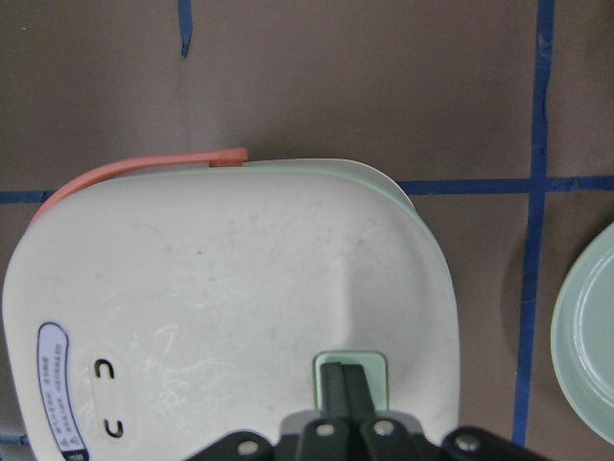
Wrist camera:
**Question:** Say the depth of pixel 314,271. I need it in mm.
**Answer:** about 149 millimeters

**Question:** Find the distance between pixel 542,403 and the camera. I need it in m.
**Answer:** about 0.335 meters

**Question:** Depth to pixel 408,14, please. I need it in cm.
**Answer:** about 29.5 centimeters

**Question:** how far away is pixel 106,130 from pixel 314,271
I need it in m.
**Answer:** about 0.272 meters

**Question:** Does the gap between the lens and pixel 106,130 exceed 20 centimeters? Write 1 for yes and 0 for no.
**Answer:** 1

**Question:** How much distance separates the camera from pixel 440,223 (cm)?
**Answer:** about 31.9 centimeters

